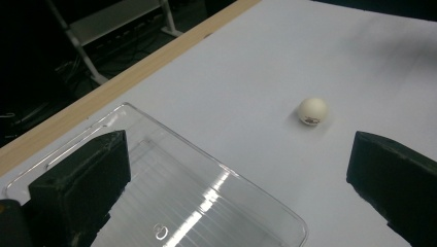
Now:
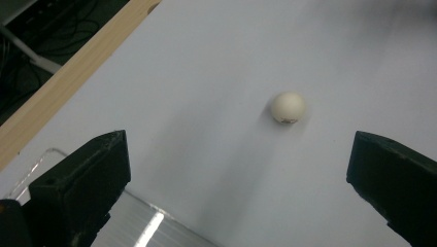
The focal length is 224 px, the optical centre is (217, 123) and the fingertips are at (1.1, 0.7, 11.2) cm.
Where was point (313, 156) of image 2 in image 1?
[331, 153]
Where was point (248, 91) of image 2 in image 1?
[280, 98]
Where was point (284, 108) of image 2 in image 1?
[308, 108]
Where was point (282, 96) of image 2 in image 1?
[308, 99]
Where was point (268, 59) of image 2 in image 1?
[300, 77]
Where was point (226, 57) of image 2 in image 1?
[264, 72]
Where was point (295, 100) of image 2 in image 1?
[319, 103]
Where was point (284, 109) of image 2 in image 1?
[308, 109]
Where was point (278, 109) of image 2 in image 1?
[303, 109]
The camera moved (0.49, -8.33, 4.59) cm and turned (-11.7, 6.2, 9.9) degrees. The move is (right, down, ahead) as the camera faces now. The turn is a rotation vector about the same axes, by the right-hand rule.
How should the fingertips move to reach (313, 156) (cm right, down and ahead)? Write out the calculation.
Match in image 1: (331, 153)
Lens distortion: small
Without the rotation = (331, 153) rotated by (11.7, -6.2, -9.9) degrees = (302, 90)
Disparity in y = 90 - 156 = -66 px
Pixels from centre = 90 - 123 = -33 px
Depth = (focal length * move down - pixels from centre * move ahead) / disparity = (224 * (-8.33) - (-33) * 4.59) / (-66) = (-1865.92 - (-151.47)) / (-66) = -1714.45 / (-66) = 26.0 cm
Right of the camera ≈ 11.3 cm
Down from the camera ≈ 4.0 cm
Offset = (right, down, depth) - fingertips = (11.3, 4.0, 26.0) - (1.1, 0.7, 11.2) = (10.2, 3.3, 14.8) cm
Between the fingers? no
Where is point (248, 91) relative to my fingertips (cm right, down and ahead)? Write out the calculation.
Match in image 1: (280, 98)
Lens distortion: small
Without the rotation = (280, 98) rotated by (11.7, -6.2, -9.9) degrees = (248, 42)
Disparity in y = 42 - 91 = -49 px
Pixels from centre = 42 - 123 = -81 px
Depth = (focal length * move down - pixels from centre * move ahead) / disparity = (224 * (-8.33) - (-81) * 4.59) / (-49) = (-1865.92 - (-371.79)) / (-49) = -1494.13 / (-49) = 30.5 cm
Right of the camera = (x - centre x) * depth / focal length = (248 - 217) * 30.5 / 224 = 4.2 cm
Down from the camera = (y - centre y) * depth / focal length = (91 - 123) * 30.5 / 224 = -4.4 cm
Offset = (right, down, depth) - fingertips = (4.2, -4.4, 30.5) - (1.1, 0.7, 11.2) = (3.1, -5.1, 19.3) cm
Between the fingers? no
